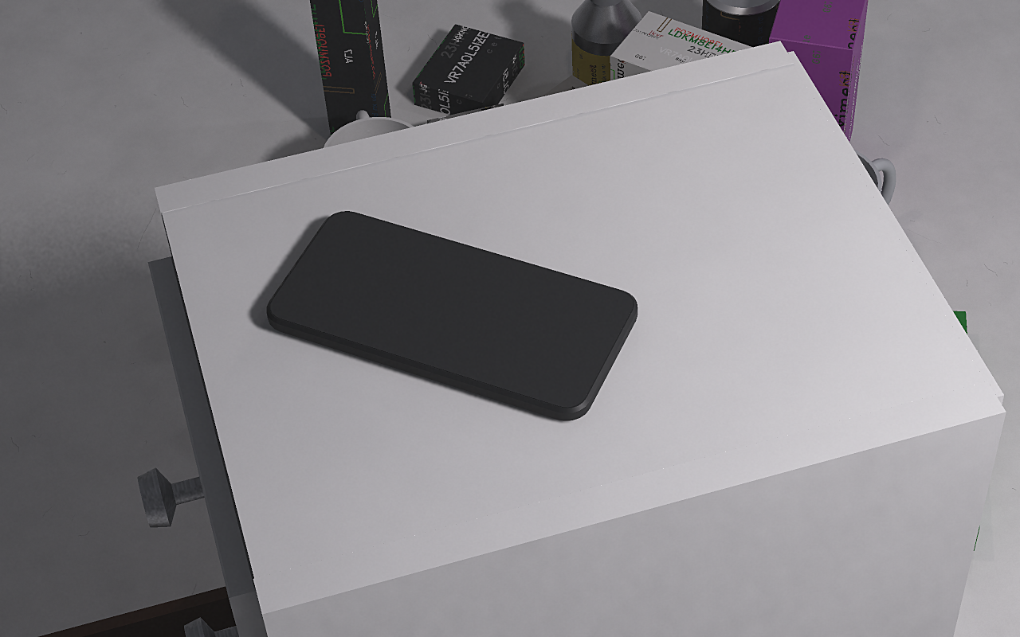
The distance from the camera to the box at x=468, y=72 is 171 centimeters.
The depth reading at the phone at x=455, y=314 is 85 centimeters.
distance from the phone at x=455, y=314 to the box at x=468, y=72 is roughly 89 centimeters
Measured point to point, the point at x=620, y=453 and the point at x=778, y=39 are 77 centimeters apart.
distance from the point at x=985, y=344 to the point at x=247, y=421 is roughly 84 centimeters
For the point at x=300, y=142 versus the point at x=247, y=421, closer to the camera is the point at x=247, y=421.
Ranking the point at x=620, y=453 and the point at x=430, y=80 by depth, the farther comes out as the point at x=430, y=80.
